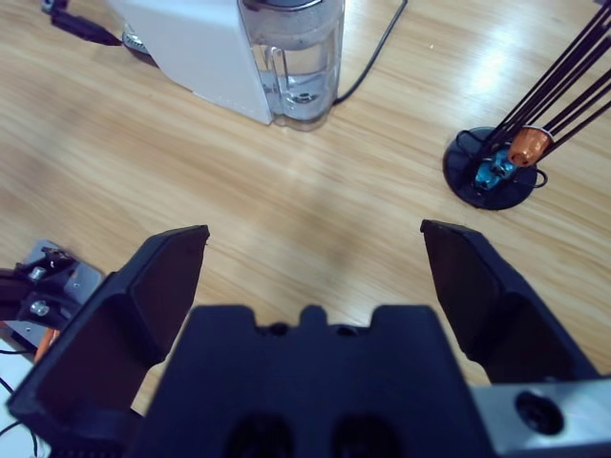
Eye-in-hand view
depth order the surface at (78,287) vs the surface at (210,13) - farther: The surface at (78,287)
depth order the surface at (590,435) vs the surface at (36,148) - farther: The surface at (36,148)
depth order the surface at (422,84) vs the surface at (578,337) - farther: The surface at (422,84)
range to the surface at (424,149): 37 cm
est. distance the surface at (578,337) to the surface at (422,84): 36 cm
